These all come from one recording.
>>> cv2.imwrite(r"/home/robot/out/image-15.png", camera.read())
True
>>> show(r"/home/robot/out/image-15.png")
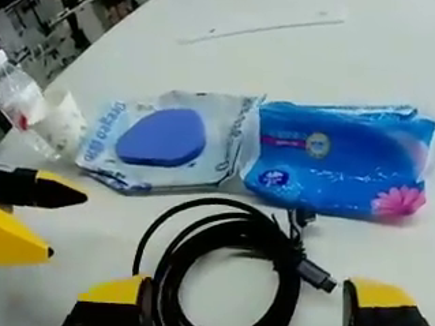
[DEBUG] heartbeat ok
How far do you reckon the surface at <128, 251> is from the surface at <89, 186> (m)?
0.117
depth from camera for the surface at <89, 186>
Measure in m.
0.305
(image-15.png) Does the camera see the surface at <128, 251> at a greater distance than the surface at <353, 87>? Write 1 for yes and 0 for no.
0
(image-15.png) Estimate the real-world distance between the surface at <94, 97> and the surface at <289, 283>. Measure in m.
0.460
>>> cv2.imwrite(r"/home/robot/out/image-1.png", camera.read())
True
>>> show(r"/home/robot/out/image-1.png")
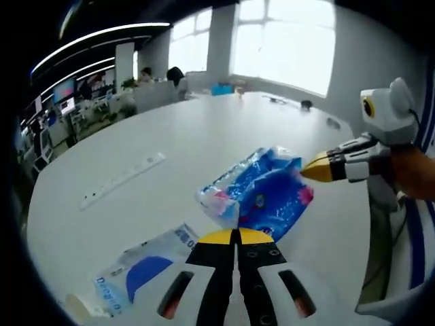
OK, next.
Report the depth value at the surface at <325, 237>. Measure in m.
0.218
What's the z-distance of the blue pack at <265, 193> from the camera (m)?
0.155
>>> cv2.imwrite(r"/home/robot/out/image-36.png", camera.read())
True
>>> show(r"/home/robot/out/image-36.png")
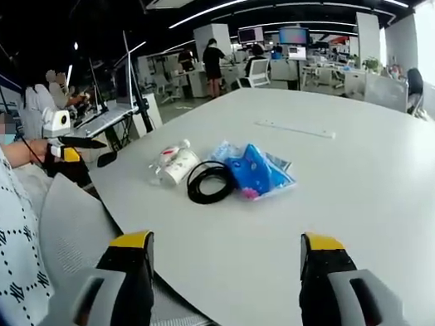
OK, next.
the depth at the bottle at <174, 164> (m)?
0.411
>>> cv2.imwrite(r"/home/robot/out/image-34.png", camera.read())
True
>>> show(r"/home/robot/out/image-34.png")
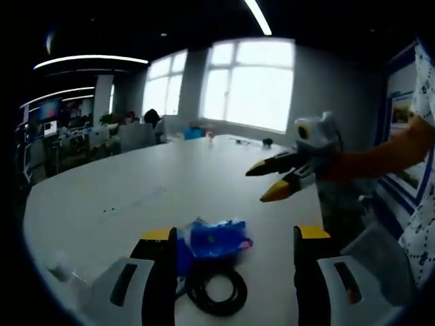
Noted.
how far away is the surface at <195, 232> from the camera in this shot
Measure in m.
0.250
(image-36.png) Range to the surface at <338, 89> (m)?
3.228
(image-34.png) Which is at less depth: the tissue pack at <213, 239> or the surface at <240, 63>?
tissue pack at <213, 239>
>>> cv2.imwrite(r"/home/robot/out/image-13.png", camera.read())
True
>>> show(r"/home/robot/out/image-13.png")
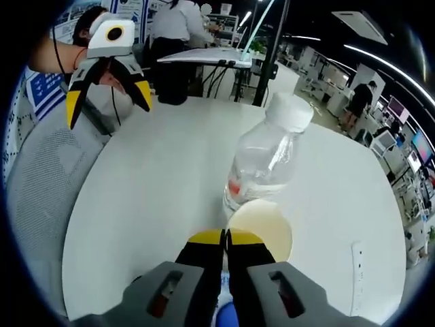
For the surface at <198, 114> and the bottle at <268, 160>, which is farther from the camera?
surface at <198, 114>
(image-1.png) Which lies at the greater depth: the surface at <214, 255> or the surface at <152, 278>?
surface at <152, 278>
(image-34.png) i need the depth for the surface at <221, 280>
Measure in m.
0.215
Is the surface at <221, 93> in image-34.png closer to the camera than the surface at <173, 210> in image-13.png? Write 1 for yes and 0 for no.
0
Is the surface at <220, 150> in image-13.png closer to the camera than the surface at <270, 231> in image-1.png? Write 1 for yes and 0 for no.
0
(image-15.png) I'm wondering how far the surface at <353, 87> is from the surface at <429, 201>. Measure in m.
0.146
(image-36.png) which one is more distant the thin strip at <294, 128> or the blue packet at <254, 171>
thin strip
